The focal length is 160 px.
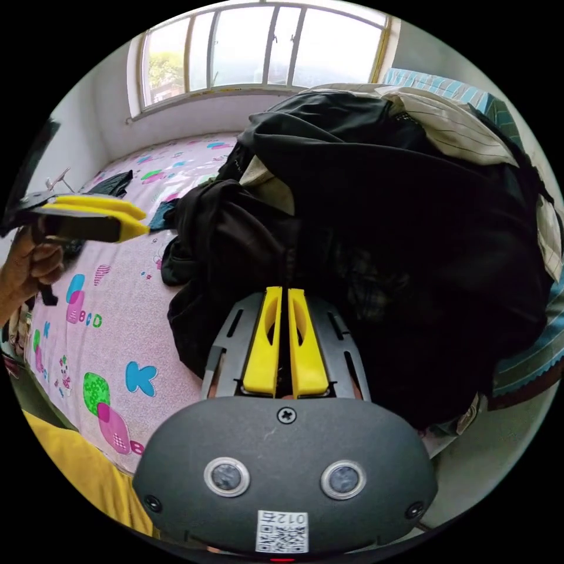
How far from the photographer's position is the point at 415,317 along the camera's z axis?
212 mm

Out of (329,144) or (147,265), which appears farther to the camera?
(147,265)

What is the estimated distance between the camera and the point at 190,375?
300mm

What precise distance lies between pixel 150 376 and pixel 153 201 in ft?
2.412

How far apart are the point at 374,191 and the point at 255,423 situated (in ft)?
0.728

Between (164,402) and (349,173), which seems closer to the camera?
(349,173)

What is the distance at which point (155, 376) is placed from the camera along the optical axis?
11.02 inches

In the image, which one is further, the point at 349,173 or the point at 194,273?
the point at 194,273

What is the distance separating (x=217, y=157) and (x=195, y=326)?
1.080 metres

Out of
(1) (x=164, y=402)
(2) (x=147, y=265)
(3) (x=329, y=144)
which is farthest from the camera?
(2) (x=147, y=265)

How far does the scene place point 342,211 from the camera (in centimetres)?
19.4

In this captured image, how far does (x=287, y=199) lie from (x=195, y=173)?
32.65 inches

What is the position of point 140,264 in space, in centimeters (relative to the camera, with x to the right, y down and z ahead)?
(-45.5, -7.2, 40.6)

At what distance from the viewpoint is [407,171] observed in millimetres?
116

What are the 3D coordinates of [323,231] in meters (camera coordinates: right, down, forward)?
(0.058, -0.081, 0.229)

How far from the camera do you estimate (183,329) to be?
10.87 inches

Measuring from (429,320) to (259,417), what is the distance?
27.8cm

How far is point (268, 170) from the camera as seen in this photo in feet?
0.689

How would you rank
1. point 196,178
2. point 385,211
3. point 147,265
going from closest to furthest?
point 385,211
point 147,265
point 196,178

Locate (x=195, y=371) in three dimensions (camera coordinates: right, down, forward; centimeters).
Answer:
(-17.8, 17.0, 28.3)

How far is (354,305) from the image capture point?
0.940 feet

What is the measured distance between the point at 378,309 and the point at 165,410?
0.493 m

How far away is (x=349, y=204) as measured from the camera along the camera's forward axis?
0.595 feet
